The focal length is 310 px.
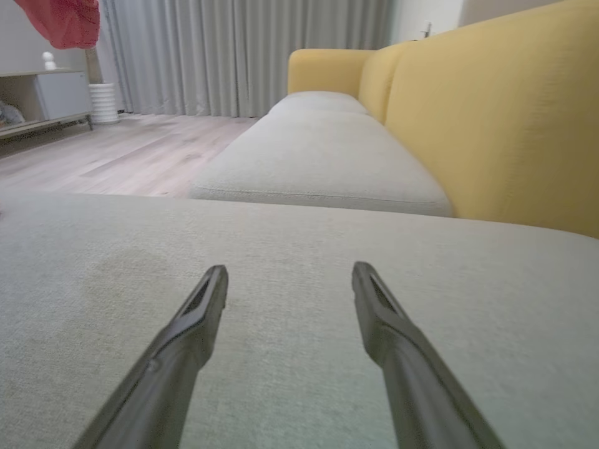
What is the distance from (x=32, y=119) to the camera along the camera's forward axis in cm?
226.6

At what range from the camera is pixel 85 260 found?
0.282 metres

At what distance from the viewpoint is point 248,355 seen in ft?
0.647

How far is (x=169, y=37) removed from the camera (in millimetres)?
3438

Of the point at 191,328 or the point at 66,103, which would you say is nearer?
the point at 191,328

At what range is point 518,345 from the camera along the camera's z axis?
220 mm

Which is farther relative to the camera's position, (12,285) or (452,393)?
(12,285)

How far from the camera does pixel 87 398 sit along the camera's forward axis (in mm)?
166

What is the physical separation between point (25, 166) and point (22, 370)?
228.8cm

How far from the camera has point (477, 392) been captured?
184 millimetres

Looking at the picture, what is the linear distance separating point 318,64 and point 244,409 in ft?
9.445

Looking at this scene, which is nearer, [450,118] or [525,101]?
[525,101]

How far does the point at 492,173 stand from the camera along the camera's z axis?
568 mm

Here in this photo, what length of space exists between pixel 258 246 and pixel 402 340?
24.9 centimetres

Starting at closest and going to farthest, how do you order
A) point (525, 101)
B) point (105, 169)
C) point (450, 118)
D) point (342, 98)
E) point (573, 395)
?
point (573, 395), point (525, 101), point (450, 118), point (105, 169), point (342, 98)

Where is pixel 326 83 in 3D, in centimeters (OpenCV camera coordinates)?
(21.9, -118.6, 269.9)

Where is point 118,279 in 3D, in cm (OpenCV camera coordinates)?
(-15.8, 4.8, 25.7)

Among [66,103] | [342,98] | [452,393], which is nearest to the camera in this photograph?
[452,393]

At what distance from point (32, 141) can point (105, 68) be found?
143.2 centimetres

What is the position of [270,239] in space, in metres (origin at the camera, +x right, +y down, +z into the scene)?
(-0.032, 0.016, 0.331)

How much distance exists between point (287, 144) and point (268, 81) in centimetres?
311.2

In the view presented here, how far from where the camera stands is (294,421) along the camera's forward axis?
0.535 feet

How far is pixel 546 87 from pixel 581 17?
10.2cm
